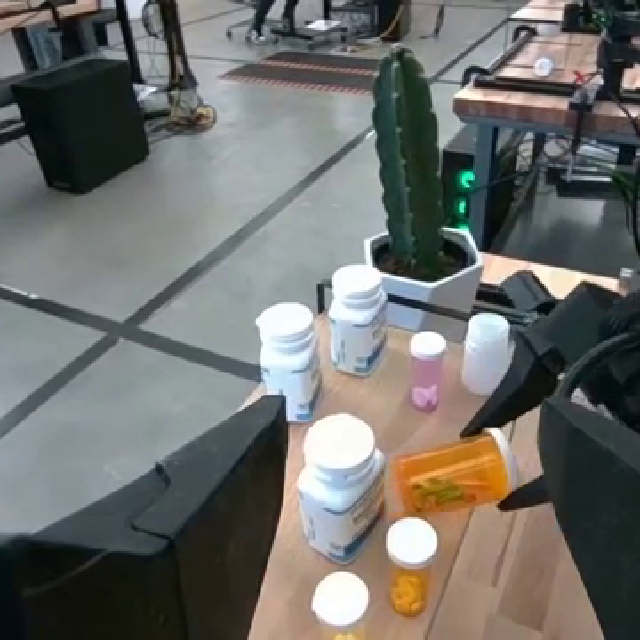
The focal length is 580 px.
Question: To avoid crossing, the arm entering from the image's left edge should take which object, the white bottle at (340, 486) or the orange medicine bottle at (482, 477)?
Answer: the white bottle

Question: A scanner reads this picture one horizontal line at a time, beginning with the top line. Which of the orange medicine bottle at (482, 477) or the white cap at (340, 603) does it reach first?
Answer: the orange medicine bottle

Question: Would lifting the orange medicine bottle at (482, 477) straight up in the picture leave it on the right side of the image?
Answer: yes

